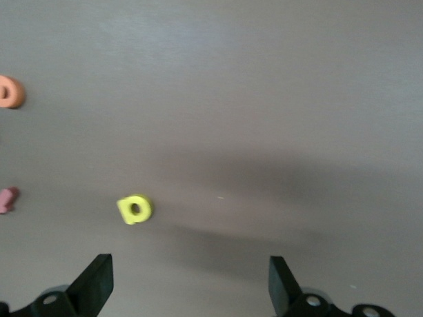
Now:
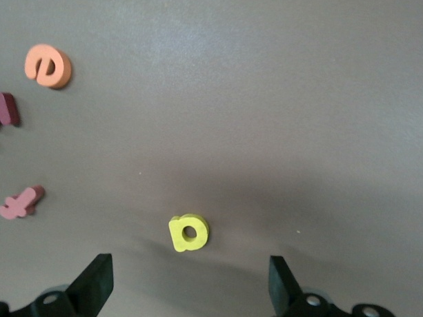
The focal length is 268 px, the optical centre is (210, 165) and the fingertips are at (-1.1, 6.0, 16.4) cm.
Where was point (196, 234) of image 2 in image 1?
[141, 209]
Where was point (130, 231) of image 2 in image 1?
[90, 213]
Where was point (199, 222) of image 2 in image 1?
[142, 200]
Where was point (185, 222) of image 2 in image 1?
[131, 201]
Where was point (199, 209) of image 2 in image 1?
[151, 189]
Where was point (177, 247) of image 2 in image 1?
[128, 221]
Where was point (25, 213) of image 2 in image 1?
[5, 210]
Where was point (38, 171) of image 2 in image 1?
[11, 175]
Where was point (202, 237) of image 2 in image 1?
[146, 211]
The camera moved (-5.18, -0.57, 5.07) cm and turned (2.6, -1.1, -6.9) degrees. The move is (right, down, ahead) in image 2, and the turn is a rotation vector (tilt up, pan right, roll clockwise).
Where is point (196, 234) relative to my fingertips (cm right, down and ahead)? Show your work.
In image 1: (141, 209)
Lens distortion: small
With the camera's turn undone = (141, 209) rotated by (-2.6, 1.1, 6.9) degrees = (140, 213)
Parallax in x = 140 - 196 = -56 px
Pixels from centre = 140 - 210 = -70 px
Depth = (focal length * move right - pixels from centre * move ahead) / parallax = (268 * (-5.18) - (-70) * 5.07) / (-56) = (-1388.24 - (-354.9)) / (-56) = -1033.34 / (-56) = 18.5 cm
Right of the camera = (x - centre x) * depth / focal length = (196 - 210) * 18.5 / 268 = -1.0 cm
Down from the camera = (y - centre y) * depth / focal length = (234 - 165) * 18.5 / 268 = 4.8 cm
From the fingertips = (right, down, depth) - fingertips = (-1.0, 4.8, 18.5) - (-1.1, 6.0, 16.4) = (0.1, -1.2, 2.1) cm
Between the fingers? no
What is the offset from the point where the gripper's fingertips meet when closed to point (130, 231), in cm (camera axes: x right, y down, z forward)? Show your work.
In image 1: (90, 213)
Lens distortion: small
With the camera's turn undone = (90, 213) rotated by (-2.6, 1.1, 6.9) degrees = (90, 211)
Parallax in x = 90 - 130 = -40 px
Pixels from centre = 90 - 210 = -120 px
Depth = (focal length * move right - pixels from centre * move ahead) / parallax = (268 * (-5.18) - (-120) * 5.07) / (-40) = (-1388.24 - (-608.4)) / (-40) = -779.84 / (-40) = 19.5 cm
Right of the camera = (x - centre x) * depth / focal length = (130 - 210) * 19.5 / 268 = -5.8 cm
Down from the camera = (y - centre y) * depth / focal length = (231 - 165) * 19.5 / 268 = 4.8 cm
From the fingertips = (right, down, depth) - fingertips = (-5.8, 4.8, 19.5) - (-1.1, 6.0, 16.4) = (-4.7, -1.2, 3.1) cm
Between the fingers? no
